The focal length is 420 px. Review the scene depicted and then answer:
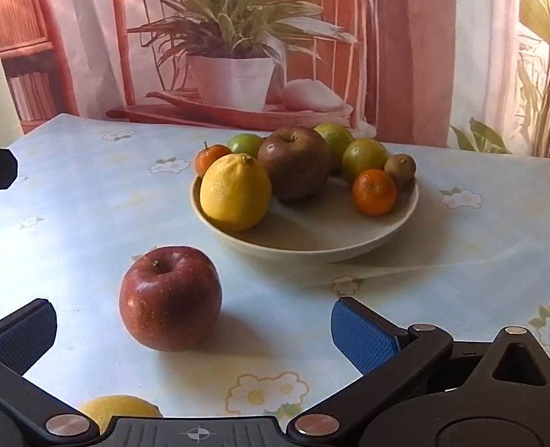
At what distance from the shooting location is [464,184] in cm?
39.8

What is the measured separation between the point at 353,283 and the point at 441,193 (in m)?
0.153

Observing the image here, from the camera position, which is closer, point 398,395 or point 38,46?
point 398,395

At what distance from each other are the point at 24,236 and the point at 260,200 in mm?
231

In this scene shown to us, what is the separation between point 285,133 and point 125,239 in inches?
6.54

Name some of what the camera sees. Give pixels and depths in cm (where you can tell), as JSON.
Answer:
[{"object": "table", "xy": [497, 248], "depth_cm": 31.7}, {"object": "red apple", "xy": [171, 297], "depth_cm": 22.0}, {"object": "fruit bowl", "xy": [327, 239]}]

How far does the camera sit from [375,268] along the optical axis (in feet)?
1.018

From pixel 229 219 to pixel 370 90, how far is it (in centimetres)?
35.1

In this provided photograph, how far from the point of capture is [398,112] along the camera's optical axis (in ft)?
1.904

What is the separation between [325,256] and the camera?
0.951 feet

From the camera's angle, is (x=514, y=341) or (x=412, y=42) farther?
(x=412, y=42)

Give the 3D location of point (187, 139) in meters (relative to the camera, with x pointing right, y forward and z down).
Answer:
(-0.108, 0.510, -0.104)

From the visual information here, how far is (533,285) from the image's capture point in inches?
10.97

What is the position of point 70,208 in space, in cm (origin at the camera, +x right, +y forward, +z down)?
(-20.5, 39.3, -1.4)

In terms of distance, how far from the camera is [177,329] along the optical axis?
0.222 m

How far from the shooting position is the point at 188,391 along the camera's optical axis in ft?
0.755

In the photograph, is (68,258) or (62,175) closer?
(68,258)

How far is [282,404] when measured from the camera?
0.222 m
